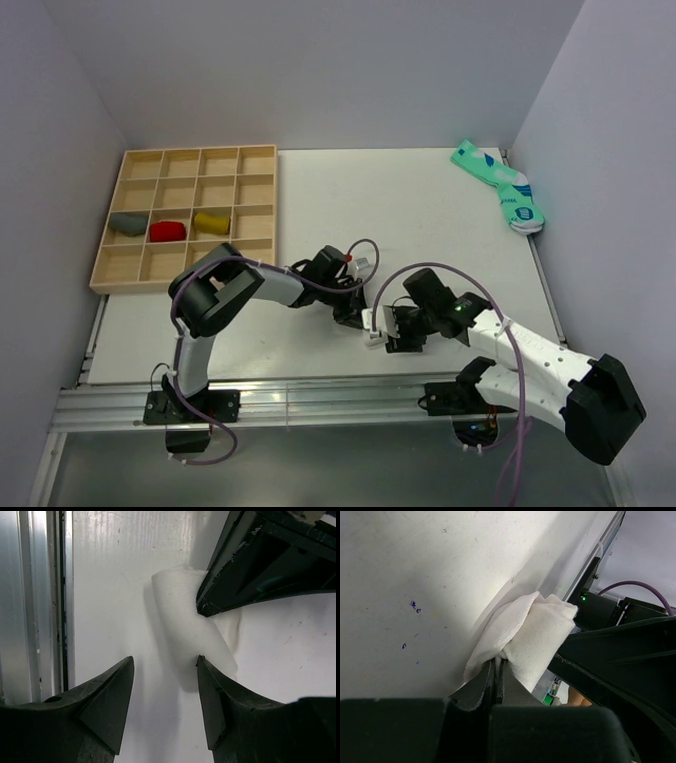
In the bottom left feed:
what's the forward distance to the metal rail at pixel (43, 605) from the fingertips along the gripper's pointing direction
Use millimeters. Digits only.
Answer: 38
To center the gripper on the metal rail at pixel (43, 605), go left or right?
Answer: left
